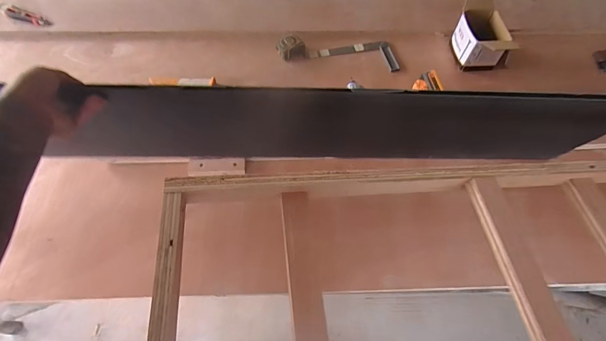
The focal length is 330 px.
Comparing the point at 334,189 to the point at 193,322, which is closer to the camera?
the point at 334,189

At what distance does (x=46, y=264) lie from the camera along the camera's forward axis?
0.655 meters

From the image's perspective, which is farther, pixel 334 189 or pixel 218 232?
pixel 218 232

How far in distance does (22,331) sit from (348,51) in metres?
1.719

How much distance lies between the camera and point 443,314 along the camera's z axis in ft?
4.164

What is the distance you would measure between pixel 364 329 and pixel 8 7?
163.0cm

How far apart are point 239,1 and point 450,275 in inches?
37.71

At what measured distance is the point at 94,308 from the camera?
1.345 metres

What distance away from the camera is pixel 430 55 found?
95.5 centimetres

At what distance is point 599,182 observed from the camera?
0.456m

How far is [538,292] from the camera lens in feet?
1.137

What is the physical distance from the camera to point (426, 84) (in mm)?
809

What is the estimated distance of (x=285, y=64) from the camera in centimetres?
93.5

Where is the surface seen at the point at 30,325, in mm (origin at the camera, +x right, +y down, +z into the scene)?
(-1118, 636, 1350)

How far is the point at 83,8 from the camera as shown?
40.36 inches

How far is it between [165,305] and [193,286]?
1.168 feet

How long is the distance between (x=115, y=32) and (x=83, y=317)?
3.716 ft

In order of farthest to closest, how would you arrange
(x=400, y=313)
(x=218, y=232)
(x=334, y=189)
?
(x=400, y=313)
(x=218, y=232)
(x=334, y=189)

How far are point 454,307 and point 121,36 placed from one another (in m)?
1.478

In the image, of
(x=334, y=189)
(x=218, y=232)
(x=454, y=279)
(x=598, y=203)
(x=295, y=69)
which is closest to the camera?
(x=334, y=189)

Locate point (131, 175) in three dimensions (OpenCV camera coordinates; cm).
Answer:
(-38.1, 1.2, 72.9)

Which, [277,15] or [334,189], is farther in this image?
[277,15]

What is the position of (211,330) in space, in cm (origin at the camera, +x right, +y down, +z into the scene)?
(-38.8, 67.8, 139.7)
